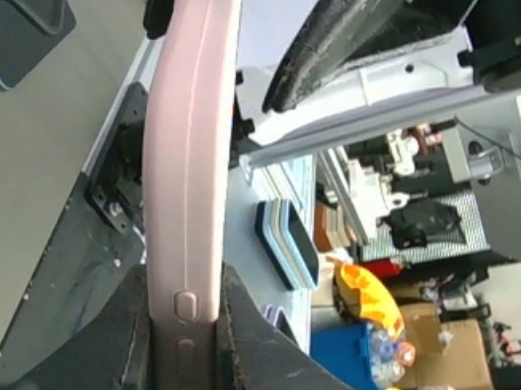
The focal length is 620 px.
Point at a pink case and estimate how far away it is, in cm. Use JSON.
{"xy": [188, 126], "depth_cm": 8.7}
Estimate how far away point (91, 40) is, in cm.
66.4
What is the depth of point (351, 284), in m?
3.131
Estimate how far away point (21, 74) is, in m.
0.530
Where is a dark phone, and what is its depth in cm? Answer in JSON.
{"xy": [7, 43], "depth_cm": 52.1}
